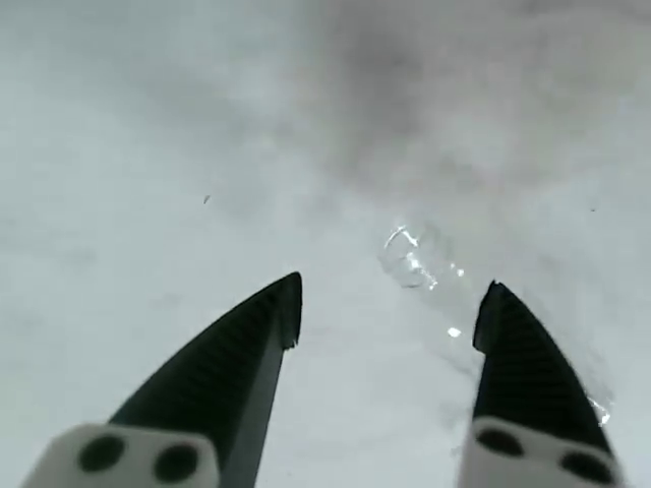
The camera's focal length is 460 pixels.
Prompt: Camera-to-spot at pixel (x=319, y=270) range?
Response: 188 mm.

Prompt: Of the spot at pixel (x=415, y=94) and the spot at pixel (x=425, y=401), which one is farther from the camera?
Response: The spot at pixel (x=425, y=401).

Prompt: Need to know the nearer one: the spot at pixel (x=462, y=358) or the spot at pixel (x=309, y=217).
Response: The spot at pixel (x=309, y=217).

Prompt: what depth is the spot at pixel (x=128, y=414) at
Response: 84 mm.

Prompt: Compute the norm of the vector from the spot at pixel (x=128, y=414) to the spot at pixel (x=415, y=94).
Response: 124 mm.

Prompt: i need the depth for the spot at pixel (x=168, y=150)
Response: 154 mm.

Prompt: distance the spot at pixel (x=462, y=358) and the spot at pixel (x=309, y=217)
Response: 111 mm.

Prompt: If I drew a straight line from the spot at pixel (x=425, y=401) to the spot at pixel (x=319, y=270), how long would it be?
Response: 102 mm.

